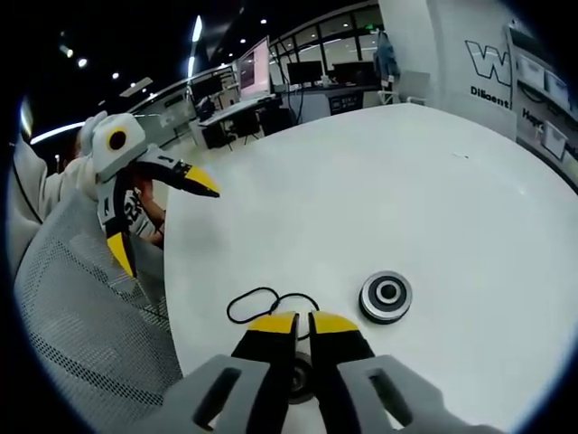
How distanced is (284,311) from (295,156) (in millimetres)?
311

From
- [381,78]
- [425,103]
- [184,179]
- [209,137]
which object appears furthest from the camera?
[209,137]

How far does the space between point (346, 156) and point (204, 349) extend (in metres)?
0.37

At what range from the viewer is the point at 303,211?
0.808ft

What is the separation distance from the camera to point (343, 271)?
17.1 cm

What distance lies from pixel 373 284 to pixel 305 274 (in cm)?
6.6

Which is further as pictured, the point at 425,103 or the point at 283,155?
the point at 425,103

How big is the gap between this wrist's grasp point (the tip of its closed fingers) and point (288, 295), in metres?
0.04

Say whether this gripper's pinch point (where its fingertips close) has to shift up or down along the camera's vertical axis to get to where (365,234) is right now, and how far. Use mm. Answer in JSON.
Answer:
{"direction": "up", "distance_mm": 48}

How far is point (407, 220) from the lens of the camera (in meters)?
0.20

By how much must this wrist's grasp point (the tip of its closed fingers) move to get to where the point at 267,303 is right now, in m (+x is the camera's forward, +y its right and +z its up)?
(0.036, -0.031, -0.012)

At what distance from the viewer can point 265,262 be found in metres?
0.20

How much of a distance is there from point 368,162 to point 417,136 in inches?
9.17

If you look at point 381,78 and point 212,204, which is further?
point 381,78

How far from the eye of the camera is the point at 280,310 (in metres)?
0.15

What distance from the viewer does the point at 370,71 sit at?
176.0cm

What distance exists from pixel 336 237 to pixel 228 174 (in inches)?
11.49

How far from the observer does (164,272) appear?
211 millimetres

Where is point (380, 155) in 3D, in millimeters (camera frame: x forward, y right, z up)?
(326, 159, 127)

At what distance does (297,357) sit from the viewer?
4.18 inches

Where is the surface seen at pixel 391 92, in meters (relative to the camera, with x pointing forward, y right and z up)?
(1.729, 1.147, 1.580)

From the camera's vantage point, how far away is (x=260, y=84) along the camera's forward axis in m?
0.56

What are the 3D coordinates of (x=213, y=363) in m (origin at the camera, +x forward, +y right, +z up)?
(0.048, -0.029, -0.049)

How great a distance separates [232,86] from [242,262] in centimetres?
436.2

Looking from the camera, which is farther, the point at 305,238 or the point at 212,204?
the point at 212,204

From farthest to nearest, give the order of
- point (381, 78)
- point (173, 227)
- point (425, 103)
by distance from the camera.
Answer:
point (381, 78) → point (425, 103) → point (173, 227)

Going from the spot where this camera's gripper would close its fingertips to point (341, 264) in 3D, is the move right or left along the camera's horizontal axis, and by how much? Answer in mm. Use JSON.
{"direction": "right", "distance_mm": 39}
